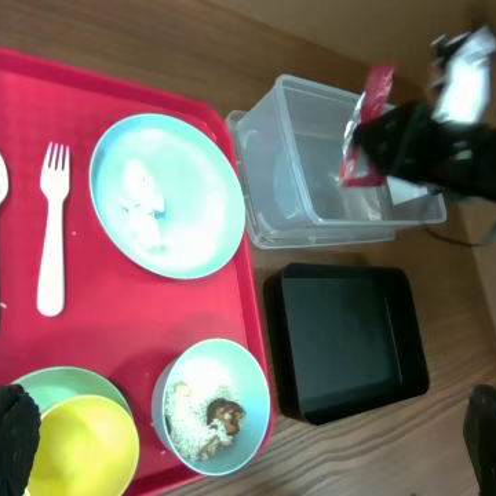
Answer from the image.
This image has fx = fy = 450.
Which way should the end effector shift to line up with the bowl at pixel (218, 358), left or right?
left

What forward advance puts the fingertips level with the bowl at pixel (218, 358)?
30.0 cm

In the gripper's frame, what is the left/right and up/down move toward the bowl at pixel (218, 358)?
left by 3.5 cm and down by 23.8 cm

